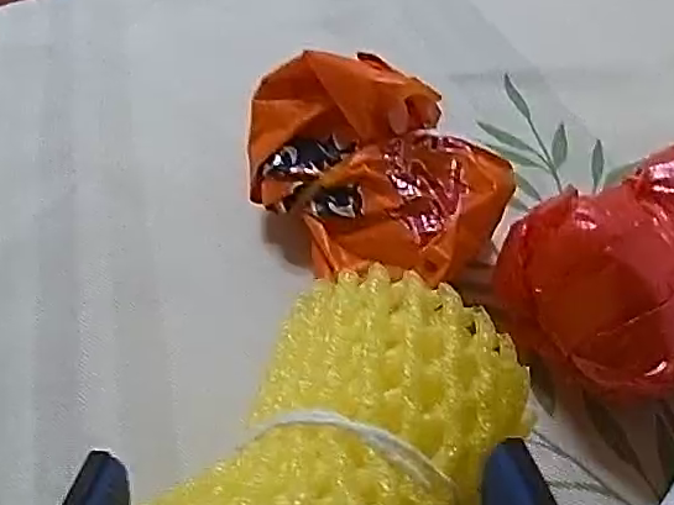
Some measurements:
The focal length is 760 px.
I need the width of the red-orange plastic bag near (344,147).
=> 4.5 cm.
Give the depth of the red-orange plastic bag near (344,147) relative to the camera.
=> 18.0 cm.
